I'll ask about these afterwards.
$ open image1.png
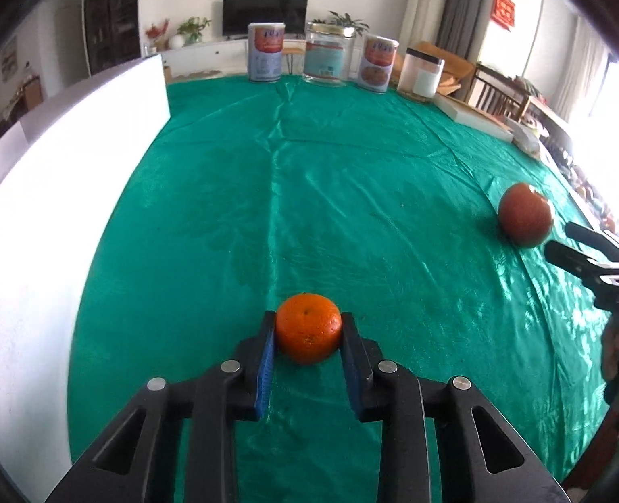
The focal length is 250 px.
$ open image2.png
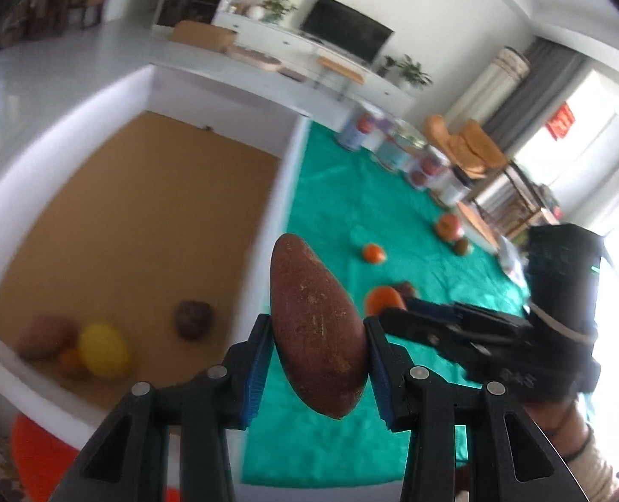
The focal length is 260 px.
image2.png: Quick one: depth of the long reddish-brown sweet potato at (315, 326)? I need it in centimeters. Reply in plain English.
About 9.9 cm from the camera.
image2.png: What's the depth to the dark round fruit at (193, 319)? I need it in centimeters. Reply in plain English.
I'd estimate 23.2 cm.
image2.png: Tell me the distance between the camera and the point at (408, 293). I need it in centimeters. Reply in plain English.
The depth is 39.5 cm.
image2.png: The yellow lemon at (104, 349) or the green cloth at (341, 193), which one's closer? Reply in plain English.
Pretty sure it's the yellow lemon.
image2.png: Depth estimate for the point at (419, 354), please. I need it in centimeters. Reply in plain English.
Depth: 36.0 cm.
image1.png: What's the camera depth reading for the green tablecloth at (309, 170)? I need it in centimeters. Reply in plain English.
Somewhere near 21.3 cm.
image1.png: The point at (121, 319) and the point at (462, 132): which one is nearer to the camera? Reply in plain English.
The point at (121, 319).
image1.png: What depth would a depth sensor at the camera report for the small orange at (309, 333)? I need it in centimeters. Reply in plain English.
Looks like 10.2 cm.
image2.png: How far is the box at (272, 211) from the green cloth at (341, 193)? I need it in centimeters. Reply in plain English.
Around 26.7 cm, point to point.
